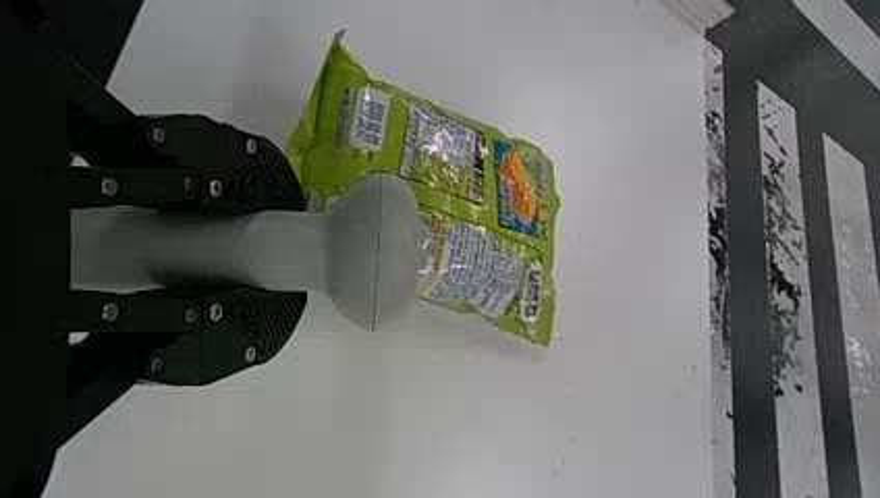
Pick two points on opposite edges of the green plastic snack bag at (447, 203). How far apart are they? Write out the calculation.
Real span: about 21.3 cm
Edge pixels: (304, 119), (552, 265)
Span in the image = sqrt((552 - 304)^2 + (265 - 119)^2) = 288 px
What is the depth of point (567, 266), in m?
0.423
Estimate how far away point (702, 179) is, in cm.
57.0
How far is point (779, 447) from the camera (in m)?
1.895
